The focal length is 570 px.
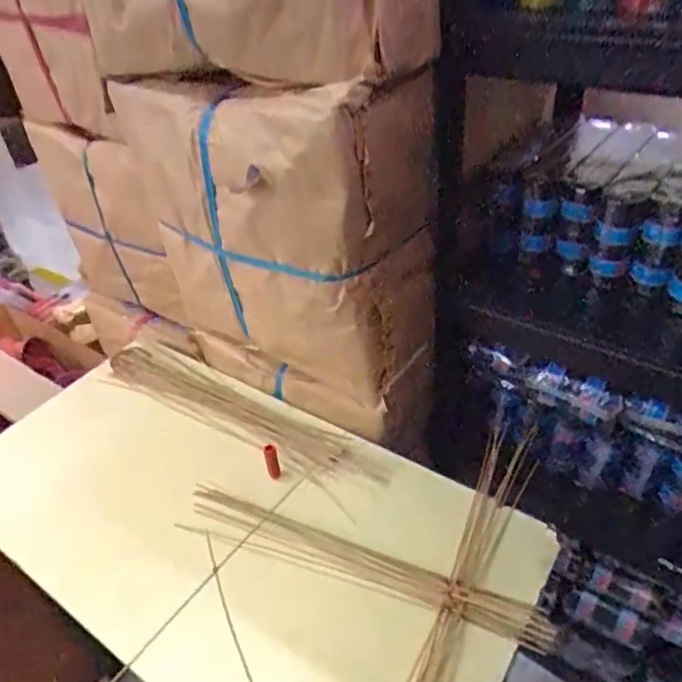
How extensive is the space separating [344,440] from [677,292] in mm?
475

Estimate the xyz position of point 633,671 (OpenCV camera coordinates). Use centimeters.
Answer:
(55.5, 62.6, 108.8)

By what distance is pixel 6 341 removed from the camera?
1.47 metres

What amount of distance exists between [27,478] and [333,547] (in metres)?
0.48

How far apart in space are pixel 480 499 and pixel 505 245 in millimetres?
358

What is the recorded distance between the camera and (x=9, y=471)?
86.1 cm

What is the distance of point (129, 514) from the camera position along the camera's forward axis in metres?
0.80

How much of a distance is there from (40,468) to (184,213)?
0.45 meters

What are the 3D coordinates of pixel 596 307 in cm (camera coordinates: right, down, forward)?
(35.4, -4.7, 79.6)

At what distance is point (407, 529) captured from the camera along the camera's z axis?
2.436 feet

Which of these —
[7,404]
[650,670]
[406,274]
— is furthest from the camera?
[7,404]

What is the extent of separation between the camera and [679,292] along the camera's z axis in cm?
71.3

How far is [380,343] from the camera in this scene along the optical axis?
2.406 feet

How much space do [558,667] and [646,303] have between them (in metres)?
0.82

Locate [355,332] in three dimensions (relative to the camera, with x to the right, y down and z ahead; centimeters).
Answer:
(1.9, -1.0, 72.6)

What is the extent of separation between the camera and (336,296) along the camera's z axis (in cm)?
68.7

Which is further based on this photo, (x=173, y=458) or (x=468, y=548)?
(x=173, y=458)

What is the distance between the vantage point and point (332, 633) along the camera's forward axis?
24.79 inches

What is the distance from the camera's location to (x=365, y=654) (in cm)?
60.7

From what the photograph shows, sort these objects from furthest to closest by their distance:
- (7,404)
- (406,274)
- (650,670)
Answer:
(7,404) → (650,670) → (406,274)

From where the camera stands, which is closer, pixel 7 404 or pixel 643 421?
pixel 643 421

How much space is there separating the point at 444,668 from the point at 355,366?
1.196 ft
